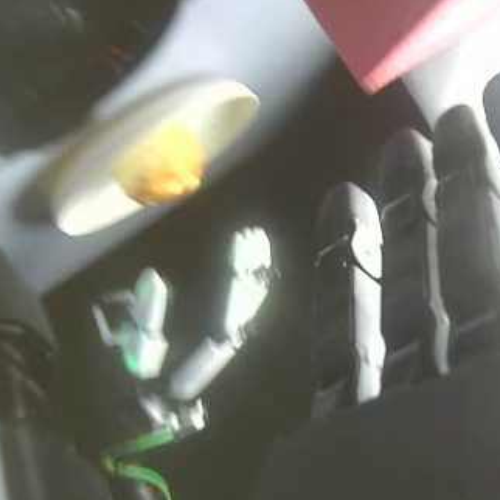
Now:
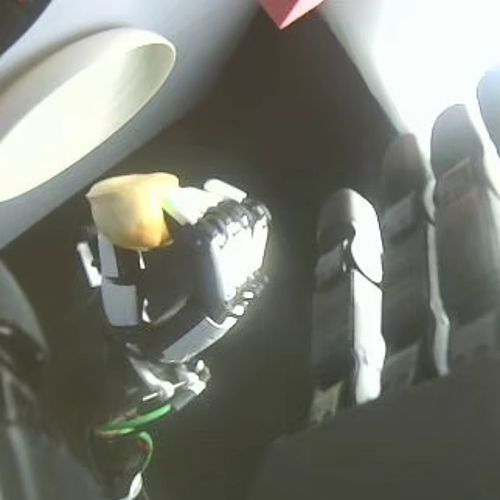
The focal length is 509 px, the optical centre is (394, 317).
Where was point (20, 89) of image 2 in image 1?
[114, 134]
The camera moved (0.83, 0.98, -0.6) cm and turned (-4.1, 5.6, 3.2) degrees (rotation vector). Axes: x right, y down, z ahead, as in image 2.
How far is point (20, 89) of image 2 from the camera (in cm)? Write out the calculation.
Match in image 1: (114, 134)
Lens distortion: small
Without the rotation = (114, 134) rotated by (4.1, -5.6, -3.2) degrees = (24, 97)
Parallax in y = 97 - 89 = 8 px, too small to triangulate
Depth: about 33.6 cm
